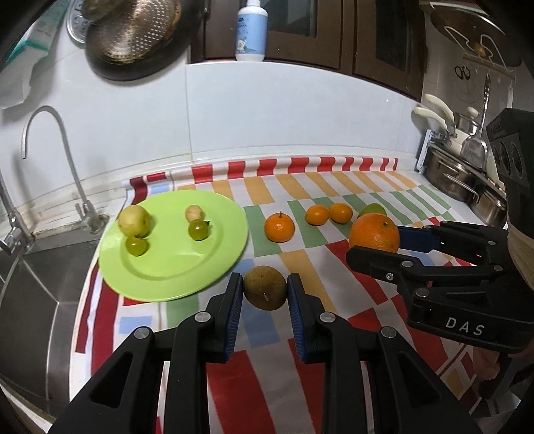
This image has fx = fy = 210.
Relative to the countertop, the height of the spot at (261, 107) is 15 cm.
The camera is 19 cm above the countertop.
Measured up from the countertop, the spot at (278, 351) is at 0 cm.
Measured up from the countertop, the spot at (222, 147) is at 6 cm.
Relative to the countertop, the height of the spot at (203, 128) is 11 cm.
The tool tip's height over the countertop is 8 cm.
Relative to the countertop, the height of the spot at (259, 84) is 20 cm.
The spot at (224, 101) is 16 cm above the countertop.
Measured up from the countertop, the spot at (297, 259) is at 0 cm.
